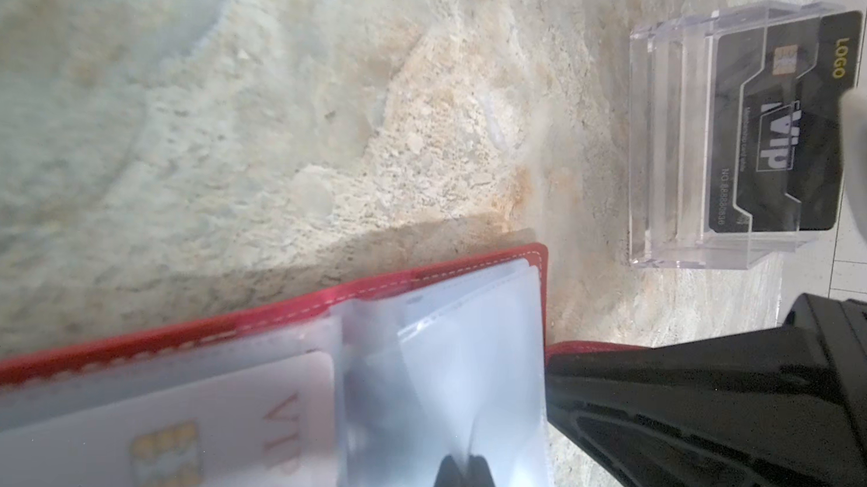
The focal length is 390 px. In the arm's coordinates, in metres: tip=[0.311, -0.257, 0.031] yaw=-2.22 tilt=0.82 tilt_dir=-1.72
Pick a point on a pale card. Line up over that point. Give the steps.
Pale card: pixel (161, 459)
Where the gripper would land: (419, 444)
Error right in the image ≈ -0.054 m
Error up in the image ≈ 0.019 m, after correcting for the viewing angle (in raw pixels, the point is below the landing spot)
Image right, in the arm's axes = (cos(yaw), sin(yaw)) = (cos(-2.22), sin(-2.22)) = (-0.605, -0.797)
Image up, in the arm's axes = (-sin(yaw), cos(yaw)) = (0.797, -0.605)
Move = error right × image right + error up × image up = -0.054 × (-0.605, -0.797) + 0.019 × (0.797, -0.605) = (0.048, 0.032) m
Target = tip + move = (0.311, -0.257) + (0.048, 0.032) = (0.359, -0.225) m
Distance to move = √(0.048² + 0.032²) = 0.058 m
Lined up to begin with (within 0.02 m)? 0.058 ≥ 0.02, so no
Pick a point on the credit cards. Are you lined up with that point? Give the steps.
Credit cards: pixel (780, 120)
Where the gripper would land: (419, 444)
Error right in the image ≈ 0.178 m
Error up in the image ≈ 0.096 m
Image right, in the arm's axes = (cos(yaw), sin(yaw)) = (cos(-2.22), sin(-2.22)) = (-0.605, -0.797)
Image up, in the arm's axes = (-sin(yaw), cos(yaw)) = (0.797, -0.605)
Move = error right × image right + error up × image up = 0.178 × (-0.605, -0.797) + 0.096 × (0.797, -0.605) = (-0.031, -0.200) m
Target = tip + move = (0.311, -0.257) + (-0.031, -0.200) = (0.280, -0.457) m
Distance to move = √((-0.031)² + (-0.200)²) = 0.202 m
Lined up (within 0.02 m)? 0.202 ≥ 0.02, so no
